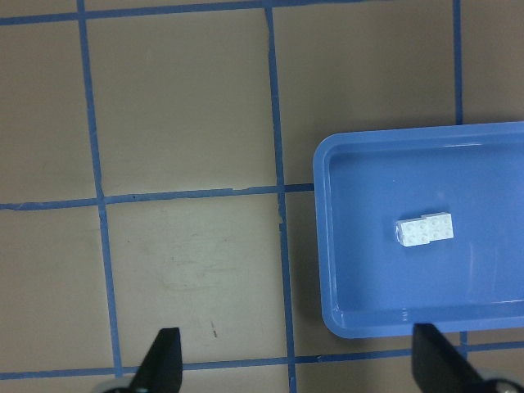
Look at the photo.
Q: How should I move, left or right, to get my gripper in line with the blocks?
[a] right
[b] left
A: [a] right
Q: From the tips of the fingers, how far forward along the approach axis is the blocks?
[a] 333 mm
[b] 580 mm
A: [a] 333 mm
